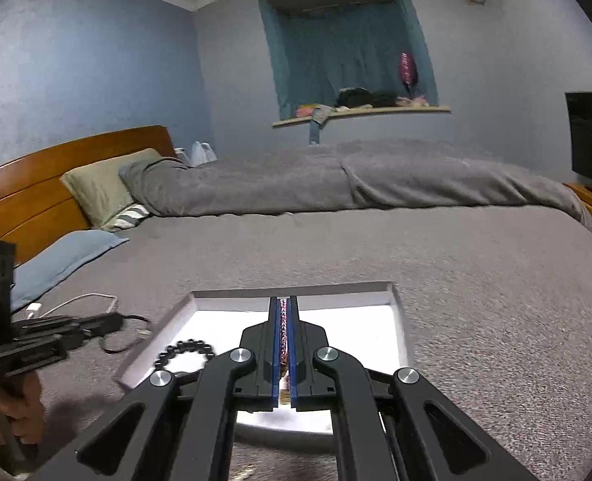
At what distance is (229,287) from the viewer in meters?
0.423

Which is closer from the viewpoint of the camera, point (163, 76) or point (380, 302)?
point (380, 302)

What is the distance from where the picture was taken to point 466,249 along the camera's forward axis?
1.243ft

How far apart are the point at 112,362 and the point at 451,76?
2590mm

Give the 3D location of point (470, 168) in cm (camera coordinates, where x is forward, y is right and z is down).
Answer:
(56.1, 48.0, -19.7)

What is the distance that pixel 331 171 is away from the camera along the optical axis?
0.751m

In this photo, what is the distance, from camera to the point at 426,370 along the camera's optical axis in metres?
0.198

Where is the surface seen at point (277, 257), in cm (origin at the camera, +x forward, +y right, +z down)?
(50.3, -3.7, 3.3)

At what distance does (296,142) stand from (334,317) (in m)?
2.182

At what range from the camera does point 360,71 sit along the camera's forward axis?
88.25 inches

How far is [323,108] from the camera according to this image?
2.047m

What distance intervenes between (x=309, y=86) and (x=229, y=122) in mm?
948

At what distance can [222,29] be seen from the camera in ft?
6.125

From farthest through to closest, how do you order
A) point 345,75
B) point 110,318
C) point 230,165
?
point 345,75, point 230,165, point 110,318

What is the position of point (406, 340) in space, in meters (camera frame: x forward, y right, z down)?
(0.205, 0.102, 0.090)

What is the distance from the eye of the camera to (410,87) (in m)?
2.123

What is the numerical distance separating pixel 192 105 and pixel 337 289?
2.405 metres

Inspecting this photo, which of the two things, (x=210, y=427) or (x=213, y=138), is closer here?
(x=210, y=427)

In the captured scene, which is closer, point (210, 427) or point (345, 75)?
point (210, 427)

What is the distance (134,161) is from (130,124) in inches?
22.44

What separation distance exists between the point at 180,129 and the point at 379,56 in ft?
7.089

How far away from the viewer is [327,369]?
73mm

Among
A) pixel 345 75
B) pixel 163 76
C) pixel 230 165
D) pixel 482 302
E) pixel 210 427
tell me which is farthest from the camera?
pixel 345 75
